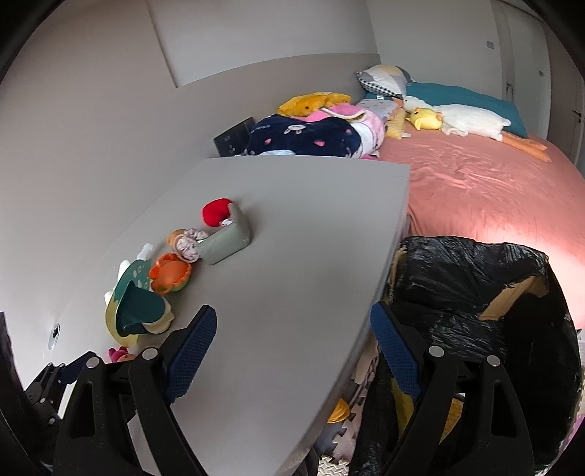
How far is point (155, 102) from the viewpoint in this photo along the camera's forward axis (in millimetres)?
360

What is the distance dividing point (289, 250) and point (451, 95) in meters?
1.763

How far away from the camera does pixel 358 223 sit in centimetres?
24.1

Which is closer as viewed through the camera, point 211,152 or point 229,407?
point 229,407

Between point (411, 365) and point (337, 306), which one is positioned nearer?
point (411, 365)

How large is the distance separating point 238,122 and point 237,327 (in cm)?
61.4

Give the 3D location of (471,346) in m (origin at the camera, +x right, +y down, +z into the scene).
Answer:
(0.370, 0.209, 0.325)

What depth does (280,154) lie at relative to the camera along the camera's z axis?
0.478 meters

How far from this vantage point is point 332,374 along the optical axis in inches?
5.64

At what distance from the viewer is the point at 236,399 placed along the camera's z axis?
0.464 ft

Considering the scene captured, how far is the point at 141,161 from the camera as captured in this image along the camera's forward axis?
0.388 metres

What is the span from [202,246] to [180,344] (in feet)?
0.543

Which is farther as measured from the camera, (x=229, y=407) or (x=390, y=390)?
(x=390, y=390)

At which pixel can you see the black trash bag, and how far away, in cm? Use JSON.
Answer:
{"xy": [475, 293], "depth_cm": 31.6}

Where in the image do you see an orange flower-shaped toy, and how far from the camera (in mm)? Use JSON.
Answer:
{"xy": [170, 276], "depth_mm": 219}

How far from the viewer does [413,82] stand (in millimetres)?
1319

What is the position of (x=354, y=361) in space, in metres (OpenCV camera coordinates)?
(0.047, 0.091, 0.157)

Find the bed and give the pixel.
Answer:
[493, 190]

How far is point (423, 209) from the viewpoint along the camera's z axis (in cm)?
63.6

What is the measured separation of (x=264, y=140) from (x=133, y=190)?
35.2 cm
